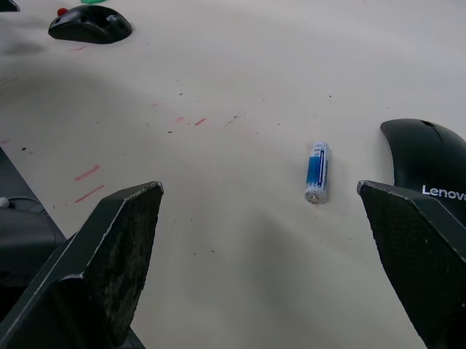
- d(the battery at (317, 172), the cover at (427, 161)) (centimeters): 7
- the battery at (317, 172) distance from viewpoint (centimeters): 19
